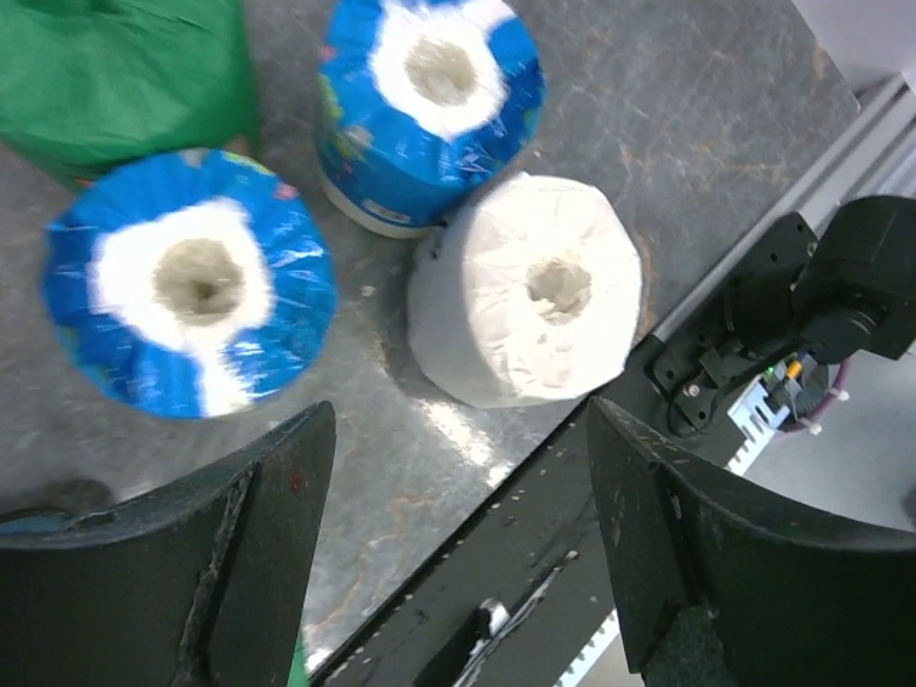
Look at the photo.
Which side of the image is free of the green roll at pixel (120, 70), left or right? right
Looking from the camera, on which side of the white roll at pixel (530, 294) would you fail to find the green roll at pixel (120, 70), left or right? right
